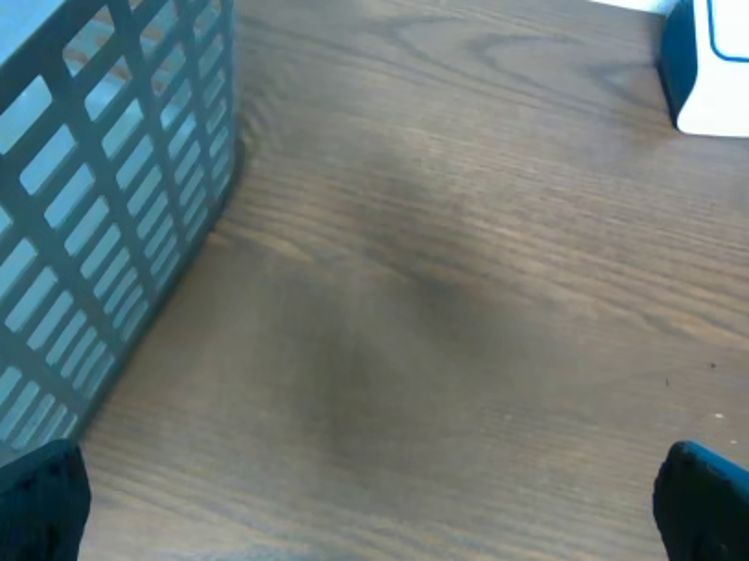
gripper pushed 200 millimetres where it points... still short of the basket @ column 4, row 133?
Options: No | Yes
Answer: No
what correction lines the end effector up with the basket @ column 4, row 133? horizontal and vertical
Options: 107 millimetres to the left; 29 millimetres down | 107 millimetres to the left; 29 millimetres up | 107 millimetres to the right; 29 millimetres down | 107 millimetres to the right; 29 millimetres up
Answer: 107 millimetres to the left; 29 millimetres up
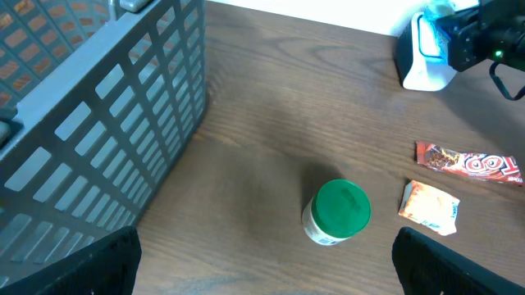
gripper pushed 200 millimetres where it points... still short of the basket @ column 102, row 125?
Options: No | Yes
Answer: No
what correction lines the end effector up with the basket @ column 102, row 125? horizontal and vertical
Options: 117 millimetres to the right; 2 millimetres up | 117 millimetres to the left; 2 millimetres up
Answer: 117 millimetres to the left; 2 millimetres up
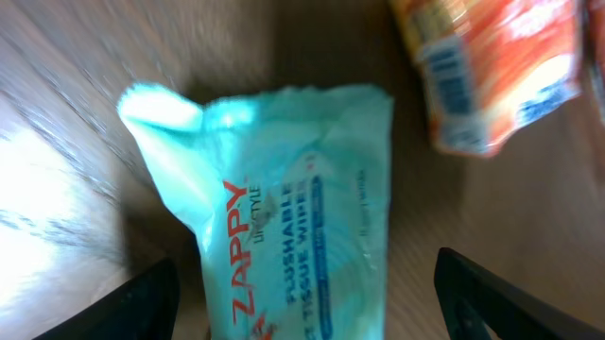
what correction lines the end effector up with the wipes pack @ column 267, row 161? horizontal and vertical
Options: 8 millimetres to the left; 38 millimetres up | 8 millimetres to the left; 38 millimetres down
Answer: 8 millimetres to the left; 38 millimetres up
